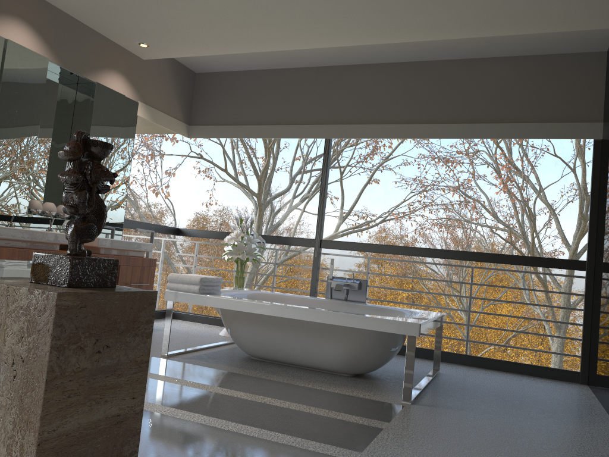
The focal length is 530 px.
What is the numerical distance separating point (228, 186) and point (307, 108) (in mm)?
2995

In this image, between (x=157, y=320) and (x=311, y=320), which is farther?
(x=157, y=320)

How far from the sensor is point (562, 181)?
22.0ft

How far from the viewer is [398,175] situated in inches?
286

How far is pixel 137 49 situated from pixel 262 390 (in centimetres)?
375

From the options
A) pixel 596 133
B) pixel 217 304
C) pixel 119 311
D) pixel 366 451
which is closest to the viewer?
pixel 119 311

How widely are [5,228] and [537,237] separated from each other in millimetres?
16111

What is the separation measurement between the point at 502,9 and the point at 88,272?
3642 mm

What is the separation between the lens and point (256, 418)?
2.69 m

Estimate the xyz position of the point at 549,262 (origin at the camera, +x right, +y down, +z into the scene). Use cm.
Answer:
(224, 36, 482)

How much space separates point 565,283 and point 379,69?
14.2m

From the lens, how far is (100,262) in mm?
1292

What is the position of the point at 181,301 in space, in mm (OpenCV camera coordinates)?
(-930, 591, 3992)

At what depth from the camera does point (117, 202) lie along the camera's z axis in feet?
17.6

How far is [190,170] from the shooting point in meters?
9.10

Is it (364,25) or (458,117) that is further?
(458,117)

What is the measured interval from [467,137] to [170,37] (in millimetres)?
2998

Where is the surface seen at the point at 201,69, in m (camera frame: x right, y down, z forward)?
(-1.24, -1.85, 6.36)

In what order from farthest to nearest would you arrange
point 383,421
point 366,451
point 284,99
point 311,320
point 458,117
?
point 284,99
point 458,117
point 311,320
point 383,421
point 366,451

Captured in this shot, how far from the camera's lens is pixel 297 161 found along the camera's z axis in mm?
8015

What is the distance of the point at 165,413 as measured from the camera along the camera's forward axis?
2.62m

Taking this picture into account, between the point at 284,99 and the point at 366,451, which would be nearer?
the point at 366,451

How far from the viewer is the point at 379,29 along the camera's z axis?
4.35m
